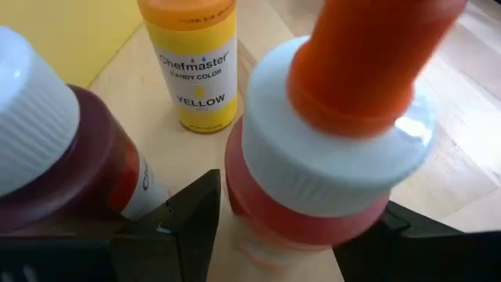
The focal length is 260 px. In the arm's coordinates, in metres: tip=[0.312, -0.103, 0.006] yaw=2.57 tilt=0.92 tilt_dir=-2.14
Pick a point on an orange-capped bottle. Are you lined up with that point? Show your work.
Orange-capped bottle: pixel (344, 124)
Going straight down, the gripper lands at: (273, 183)
Offset right in the image ≈ 0.006 m
Offset up in the image ≈ -0.018 m (as if seen from straight overhead; perspective puts the point's pixel above the landing spot)
Image right, in the arm's axes = (cos(yaw), sin(yaw)) = (cos(2.57), sin(2.57)) = (-0.841, 0.541)
Image up, in the arm's axes = (-sin(yaw), cos(yaw)) = (-0.541, -0.841)
Move = offset right * image right + offset up * image up = 0.006 * (-0.841, 0.541) + (-0.018) * (-0.541, -0.841) = (0.005, 0.018) m
Target = tip + move = (0.312, -0.103) + (0.005, 0.018) = (0.317, -0.085) m
Distance to move = sqrt(0.005^2 + 0.018^2) = 0.019 m
Lined up (within 0.02 m)? 0.019 < 0.02, so yes
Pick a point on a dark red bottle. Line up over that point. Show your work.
Dark red bottle: pixel (59, 157)
Going straight down, the gripper lands at: (273, 183)
Offset right in the image ≈ -0.044 m
Offset up in the image ≈ -0.021 m (as if seen from straight overhead; perspective puts the point's pixel above the landing spot)
Image right, in the arm's axes = (cos(yaw), sin(yaw)) = (cos(2.57), sin(2.57)) = (-0.841, 0.541)
Image up, in the arm's axes = (-sin(yaw), cos(yaw)) = (-0.541, -0.841)
Move = offset right * image right + offset up * image up = -0.044 * (-0.841, 0.541) + (-0.021) * (-0.541, -0.841) = (0.048, -0.006) m
Target = tip + move = (0.312, -0.103) + (0.048, -0.006) = (0.360, -0.109) m
Distance to move = sqrt(0.048^2 + (-0.006)^2) = 0.048 m
Lined up already (within 0.02 m)? 0.048 >= 0.02, so no
